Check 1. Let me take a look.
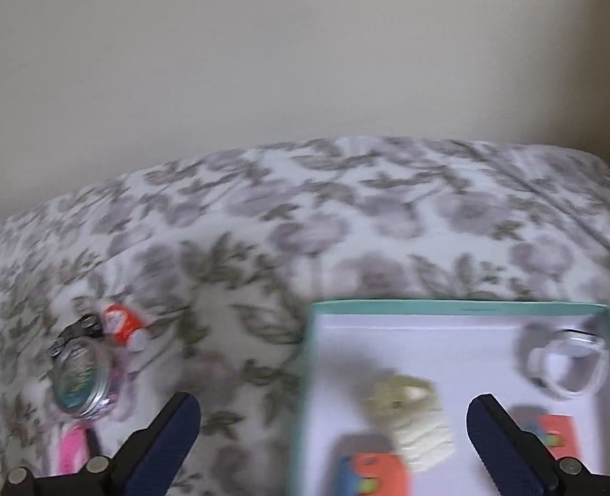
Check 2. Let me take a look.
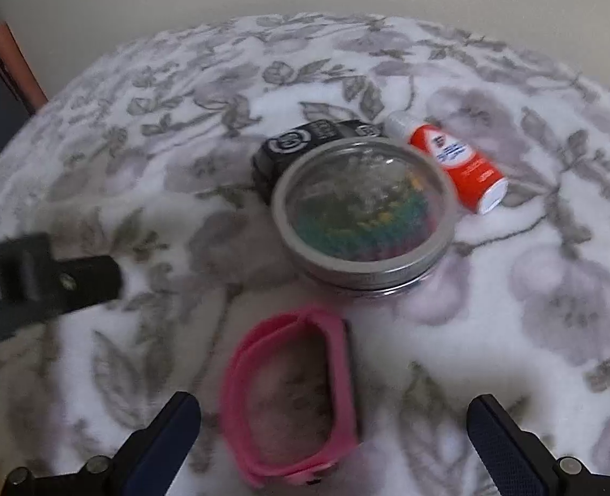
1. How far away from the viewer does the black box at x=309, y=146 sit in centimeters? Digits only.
14.9
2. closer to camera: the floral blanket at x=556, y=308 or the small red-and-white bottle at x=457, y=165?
floral blanket
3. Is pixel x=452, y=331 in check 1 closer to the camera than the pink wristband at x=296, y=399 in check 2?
Nope
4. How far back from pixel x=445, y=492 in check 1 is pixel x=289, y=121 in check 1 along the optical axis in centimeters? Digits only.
24.6
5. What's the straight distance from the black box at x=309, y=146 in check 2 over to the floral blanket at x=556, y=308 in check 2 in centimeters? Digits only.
13.3
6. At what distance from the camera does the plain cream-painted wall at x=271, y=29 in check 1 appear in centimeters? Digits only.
30.8
